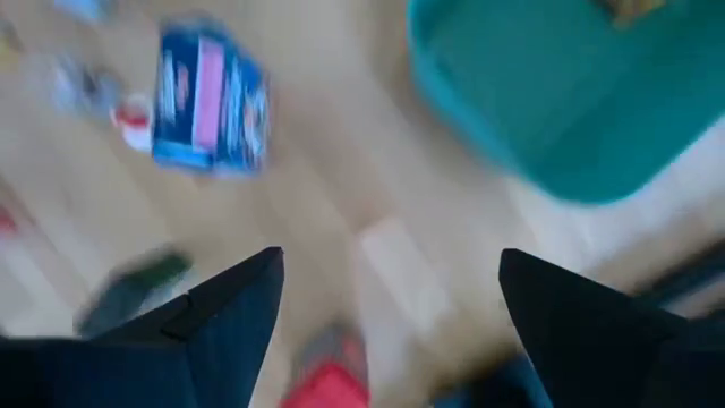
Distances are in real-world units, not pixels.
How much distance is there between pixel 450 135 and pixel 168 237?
271 mm

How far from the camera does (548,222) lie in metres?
0.342

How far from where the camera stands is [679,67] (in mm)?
271

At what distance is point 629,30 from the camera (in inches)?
12.55

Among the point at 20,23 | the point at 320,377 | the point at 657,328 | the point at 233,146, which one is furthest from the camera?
the point at 20,23

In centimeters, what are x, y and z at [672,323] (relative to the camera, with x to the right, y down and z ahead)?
(5.4, 2.1, 6.4)

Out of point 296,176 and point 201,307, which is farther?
point 296,176

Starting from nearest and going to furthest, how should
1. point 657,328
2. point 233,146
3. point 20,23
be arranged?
point 657,328, point 233,146, point 20,23

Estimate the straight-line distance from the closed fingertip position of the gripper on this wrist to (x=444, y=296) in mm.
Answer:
257

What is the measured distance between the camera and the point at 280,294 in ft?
0.345

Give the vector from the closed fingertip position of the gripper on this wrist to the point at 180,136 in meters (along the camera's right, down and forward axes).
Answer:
(-0.108, -0.054, 0.088)

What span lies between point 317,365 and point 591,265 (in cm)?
26.9

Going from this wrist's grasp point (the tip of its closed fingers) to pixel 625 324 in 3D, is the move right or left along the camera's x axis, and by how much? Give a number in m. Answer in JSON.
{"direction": "right", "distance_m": 0.035}

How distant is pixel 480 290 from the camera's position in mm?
348

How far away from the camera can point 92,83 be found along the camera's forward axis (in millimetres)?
284

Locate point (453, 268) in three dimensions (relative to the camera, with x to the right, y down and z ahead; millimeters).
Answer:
(86, 61, 344)

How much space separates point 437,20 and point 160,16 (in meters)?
0.237

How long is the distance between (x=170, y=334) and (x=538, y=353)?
0.080 m

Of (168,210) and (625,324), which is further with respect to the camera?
(168,210)

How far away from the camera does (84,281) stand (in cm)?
33.6

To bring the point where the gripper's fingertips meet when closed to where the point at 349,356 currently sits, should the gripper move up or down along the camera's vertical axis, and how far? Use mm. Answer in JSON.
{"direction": "down", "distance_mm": 105}

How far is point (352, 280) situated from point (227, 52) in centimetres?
21.9

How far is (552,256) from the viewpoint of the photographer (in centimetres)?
34.6

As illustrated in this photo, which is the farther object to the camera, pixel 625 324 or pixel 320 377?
pixel 320 377

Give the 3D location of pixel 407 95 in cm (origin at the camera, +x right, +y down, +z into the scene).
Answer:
(4.0, -9.4, 32.5)

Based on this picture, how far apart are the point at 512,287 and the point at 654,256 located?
1.133 feet

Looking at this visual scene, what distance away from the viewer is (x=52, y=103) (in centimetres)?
31.7
